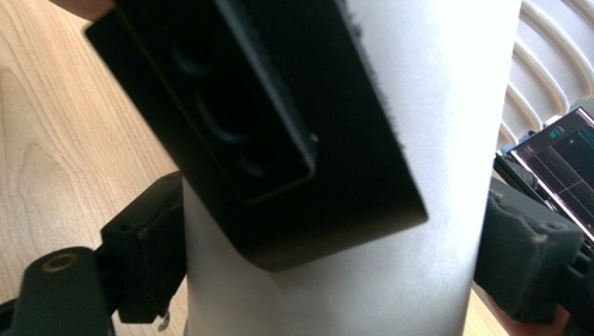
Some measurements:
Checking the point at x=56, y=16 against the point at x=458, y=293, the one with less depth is the point at x=458, y=293.
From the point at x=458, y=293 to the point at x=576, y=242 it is 0.026 m.
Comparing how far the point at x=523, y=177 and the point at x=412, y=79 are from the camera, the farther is the point at x=523, y=177.
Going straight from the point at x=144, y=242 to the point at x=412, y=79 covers 0.060 m.
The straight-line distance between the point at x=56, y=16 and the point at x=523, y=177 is 1.697 m.
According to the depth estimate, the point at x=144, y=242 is 0.064 m from the camera.
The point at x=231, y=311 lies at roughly 0.063 m from the camera.
